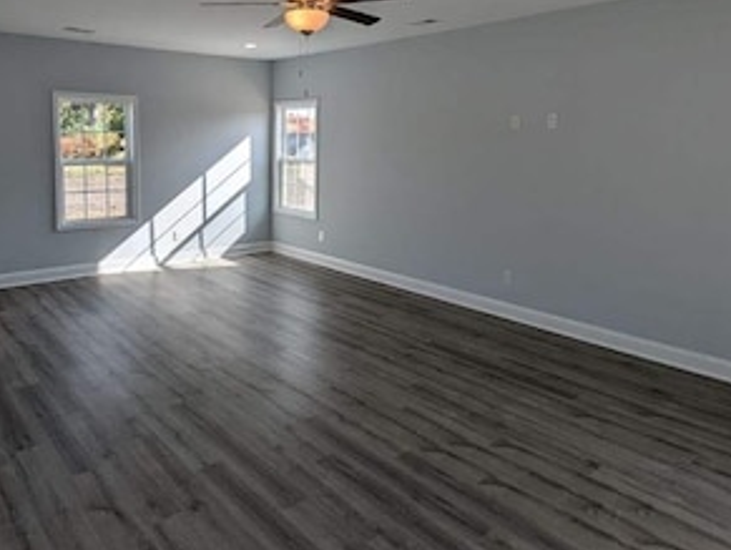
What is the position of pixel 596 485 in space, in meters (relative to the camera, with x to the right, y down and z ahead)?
(1.03, 0.94, 3.19)

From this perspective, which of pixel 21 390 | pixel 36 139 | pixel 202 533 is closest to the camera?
pixel 202 533

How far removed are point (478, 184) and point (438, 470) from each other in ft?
11.0

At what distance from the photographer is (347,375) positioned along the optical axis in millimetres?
4358

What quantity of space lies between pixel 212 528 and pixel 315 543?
0.43 metres

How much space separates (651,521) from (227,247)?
6073 mm

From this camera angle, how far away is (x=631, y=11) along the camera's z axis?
4.67 metres

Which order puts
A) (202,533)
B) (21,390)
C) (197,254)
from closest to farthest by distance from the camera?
1. (202,533)
2. (21,390)
3. (197,254)

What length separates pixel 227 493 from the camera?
115 inches

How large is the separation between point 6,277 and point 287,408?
162 inches

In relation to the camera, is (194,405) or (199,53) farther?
(199,53)

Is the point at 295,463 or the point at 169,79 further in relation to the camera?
the point at 169,79

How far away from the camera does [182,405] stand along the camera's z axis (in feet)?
12.3

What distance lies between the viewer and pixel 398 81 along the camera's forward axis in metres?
6.48

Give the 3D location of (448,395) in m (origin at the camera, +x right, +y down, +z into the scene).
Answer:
(0.48, 0.72, 4.14)

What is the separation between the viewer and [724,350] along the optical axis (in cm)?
460

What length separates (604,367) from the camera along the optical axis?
4.76 metres

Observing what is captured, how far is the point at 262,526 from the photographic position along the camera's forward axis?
107 inches

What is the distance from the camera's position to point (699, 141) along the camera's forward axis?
14.8 ft

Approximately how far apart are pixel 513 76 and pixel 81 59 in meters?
4.44

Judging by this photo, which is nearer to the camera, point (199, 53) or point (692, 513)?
point (692, 513)

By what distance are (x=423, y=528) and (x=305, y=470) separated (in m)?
0.64

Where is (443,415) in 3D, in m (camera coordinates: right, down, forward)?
(0.41, 0.78, 3.84)
